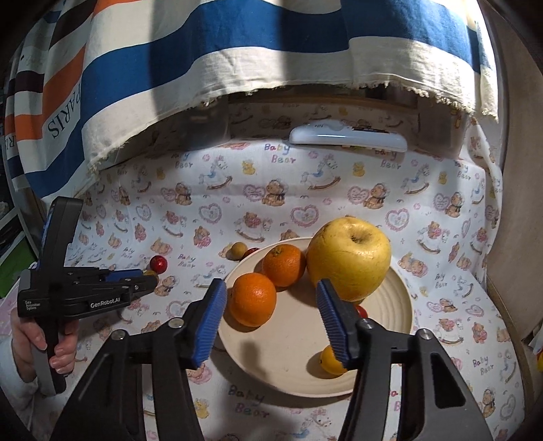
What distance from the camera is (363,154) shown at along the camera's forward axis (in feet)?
0.702

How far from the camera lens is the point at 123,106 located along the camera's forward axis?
0.144 metres

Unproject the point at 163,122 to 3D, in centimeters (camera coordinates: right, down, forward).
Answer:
(-22.2, -21.8, 34.4)

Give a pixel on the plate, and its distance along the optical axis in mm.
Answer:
(288, 356), 159 mm

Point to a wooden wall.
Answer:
(512, 204)

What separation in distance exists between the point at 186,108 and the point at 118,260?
272 millimetres

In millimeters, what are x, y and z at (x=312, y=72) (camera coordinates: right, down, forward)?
(52, -201, 208)

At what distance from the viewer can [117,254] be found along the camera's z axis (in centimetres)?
30.0

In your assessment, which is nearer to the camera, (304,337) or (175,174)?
(304,337)

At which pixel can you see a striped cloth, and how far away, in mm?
(238, 51), 135 mm

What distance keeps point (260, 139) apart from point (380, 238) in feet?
0.623

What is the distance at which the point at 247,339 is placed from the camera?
0.571ft

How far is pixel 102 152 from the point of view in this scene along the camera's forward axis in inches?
5.73

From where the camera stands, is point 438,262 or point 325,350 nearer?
point 325,350

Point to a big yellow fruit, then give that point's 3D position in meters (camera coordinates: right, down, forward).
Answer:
[350, 258], at (0.068, 0.025, 0.171)

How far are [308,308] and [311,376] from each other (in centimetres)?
7.4

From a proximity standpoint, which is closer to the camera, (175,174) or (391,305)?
(391,305)

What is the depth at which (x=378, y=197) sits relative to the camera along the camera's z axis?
0.241 metres

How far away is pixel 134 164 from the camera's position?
266 mm

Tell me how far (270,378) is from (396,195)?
25.0 centimetres

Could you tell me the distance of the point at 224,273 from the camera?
0.260 metres
